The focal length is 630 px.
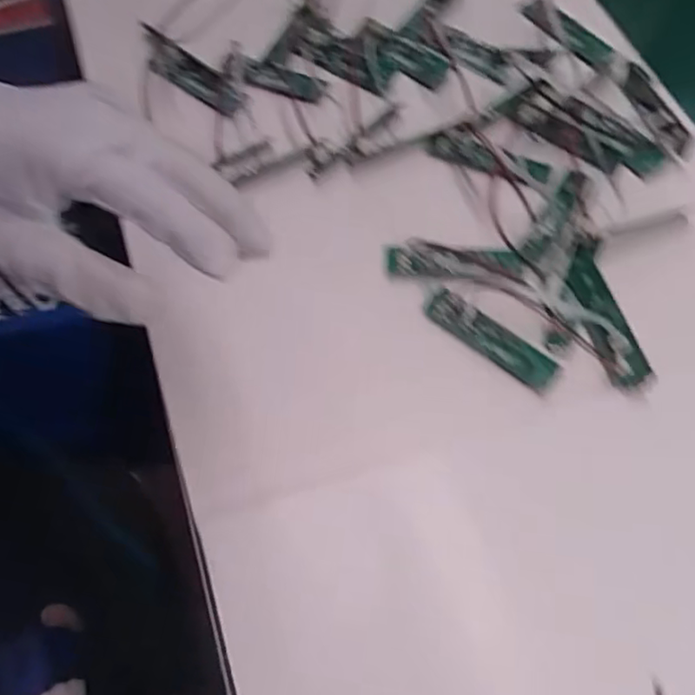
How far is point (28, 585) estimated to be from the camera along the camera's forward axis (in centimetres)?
51.2

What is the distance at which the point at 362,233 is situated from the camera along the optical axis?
39.1 cm

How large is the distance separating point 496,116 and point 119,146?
0.28 meters

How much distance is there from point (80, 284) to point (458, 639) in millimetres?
283

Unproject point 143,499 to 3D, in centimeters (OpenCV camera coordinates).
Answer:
(-16.9, 12.6, 52.1)

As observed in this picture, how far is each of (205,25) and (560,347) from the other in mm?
339

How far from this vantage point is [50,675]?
0.38m

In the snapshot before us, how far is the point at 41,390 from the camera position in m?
0.51

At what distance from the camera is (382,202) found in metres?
0.40

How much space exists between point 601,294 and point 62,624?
1.271ft

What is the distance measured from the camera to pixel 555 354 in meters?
0.35

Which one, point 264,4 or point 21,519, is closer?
point 264,4

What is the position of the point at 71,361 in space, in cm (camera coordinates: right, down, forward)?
(-22.5, 1.2, 51.1)

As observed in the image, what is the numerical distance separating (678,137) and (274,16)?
29.7 cm

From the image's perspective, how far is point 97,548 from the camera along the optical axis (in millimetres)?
522

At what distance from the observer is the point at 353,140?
1.372ft

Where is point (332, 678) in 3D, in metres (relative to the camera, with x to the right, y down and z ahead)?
(-0.009, 0.192, 0.365)

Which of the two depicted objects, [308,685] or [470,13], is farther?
[470,13]

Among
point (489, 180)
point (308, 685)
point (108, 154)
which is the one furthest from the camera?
point (489, 180)

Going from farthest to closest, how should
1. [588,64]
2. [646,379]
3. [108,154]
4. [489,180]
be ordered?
[588,64] → [489,180] → [646,379] → [108,154]

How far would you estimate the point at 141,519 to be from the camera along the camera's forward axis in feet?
1.71

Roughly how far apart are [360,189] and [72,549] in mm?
377

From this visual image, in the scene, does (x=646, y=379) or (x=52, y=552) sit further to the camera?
(x=52, y=552)
